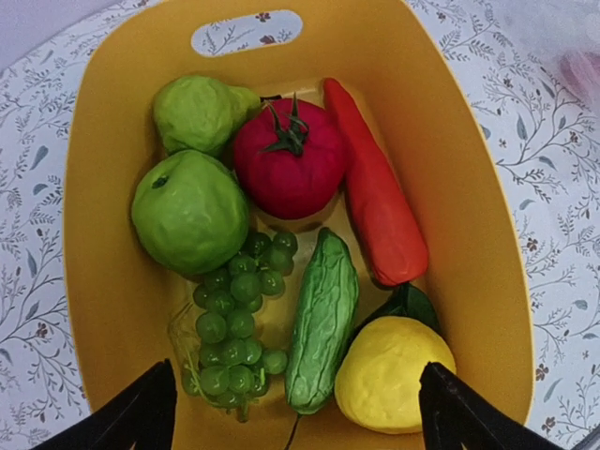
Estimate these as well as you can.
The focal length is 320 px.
<question>Is the green apple seen at <190, 205>'s width under 3 cm?
Options: No | Yes</question>
<answer>No</answer>
<question>Tell me how far into the scene the green apple seen at <190, 205> sits, measured from the camera.
Options: 17.3 cm | 9.8 cm</question>
<answer>17.3 cm</answer>
